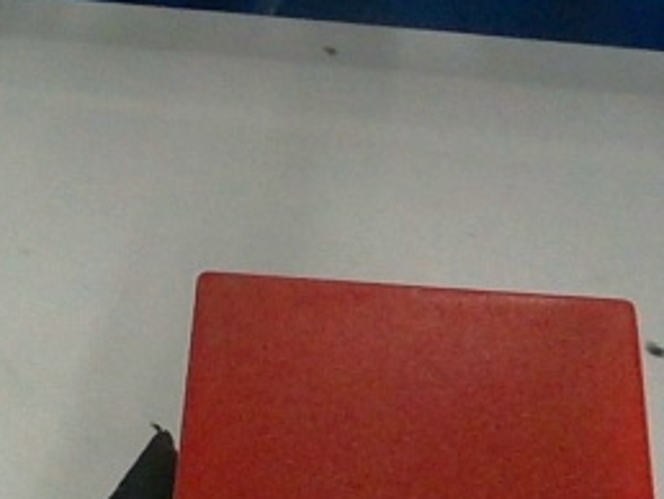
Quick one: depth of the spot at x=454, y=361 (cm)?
8.0 centimeters
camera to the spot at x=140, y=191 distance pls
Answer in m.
0.414 meters
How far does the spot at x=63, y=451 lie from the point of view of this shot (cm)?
32.5 centimeters
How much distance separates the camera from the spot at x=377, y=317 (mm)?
82 millimeters
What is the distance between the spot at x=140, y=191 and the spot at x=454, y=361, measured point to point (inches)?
13.6 inches
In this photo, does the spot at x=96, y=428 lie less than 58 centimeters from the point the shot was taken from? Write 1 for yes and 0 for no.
1
